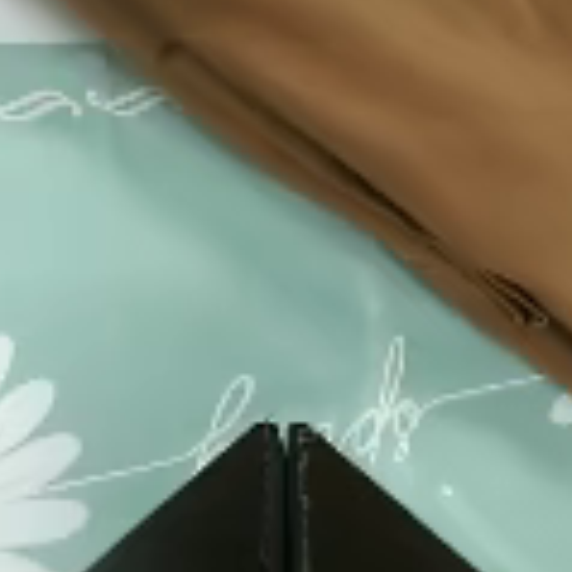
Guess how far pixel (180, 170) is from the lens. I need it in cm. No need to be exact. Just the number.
37
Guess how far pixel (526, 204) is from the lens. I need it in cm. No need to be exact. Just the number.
42
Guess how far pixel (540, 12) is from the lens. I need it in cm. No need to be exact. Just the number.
45
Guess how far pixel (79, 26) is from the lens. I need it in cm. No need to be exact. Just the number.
35
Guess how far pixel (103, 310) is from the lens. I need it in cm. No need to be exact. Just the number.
36
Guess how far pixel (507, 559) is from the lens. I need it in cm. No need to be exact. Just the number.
44
